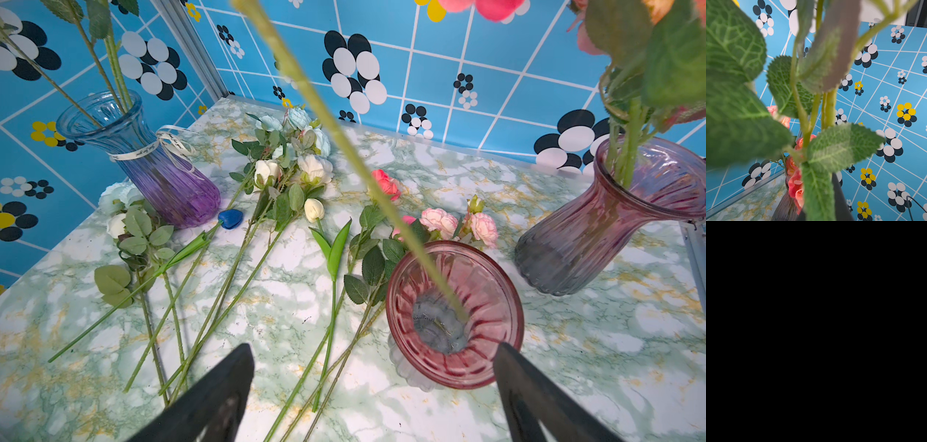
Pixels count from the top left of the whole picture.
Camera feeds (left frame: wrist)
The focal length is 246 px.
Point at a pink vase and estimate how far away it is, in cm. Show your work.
Pixel: (397, 305)
Opposite edges: (412, 364), (494, 261)
Size in the image = sqrt((494 - 412)^2 + (364 - 261)^2) = 132 px
Real size ≈ 9.8 cm
Distance = focal length * real size / size in the image = 246 * 9.8 / 132 = 18.3 cm
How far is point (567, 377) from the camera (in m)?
0.332
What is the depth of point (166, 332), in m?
0.387
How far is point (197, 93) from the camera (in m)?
0.739
